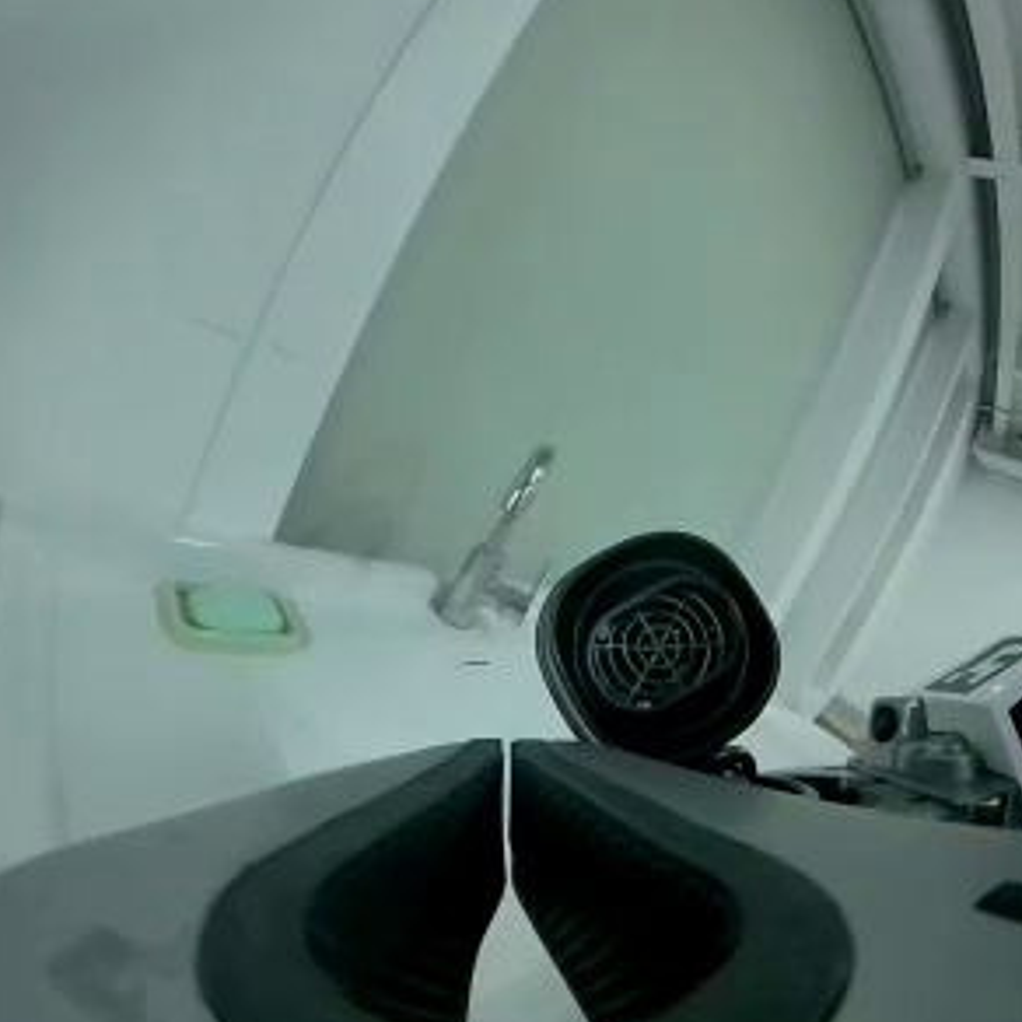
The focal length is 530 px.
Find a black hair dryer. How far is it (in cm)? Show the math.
Pixel: (656, 642)
Endpoints: (539, 613), (780, 673)
Span in the image = √((780 - 539)² + (673 - 613)²) = 248 px
Physical span ≈ 7.3 cm
Distance from the camera = focal length × physical span / span in the image = 530 × 7.3 / 248 = 15.6 cm
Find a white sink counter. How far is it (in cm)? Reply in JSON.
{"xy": [117, 673], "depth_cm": 33.8}
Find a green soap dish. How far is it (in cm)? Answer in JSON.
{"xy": [229, 614], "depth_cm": 43.9}
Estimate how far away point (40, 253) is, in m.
0.325
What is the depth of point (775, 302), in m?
1.230
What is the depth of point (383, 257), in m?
0.488
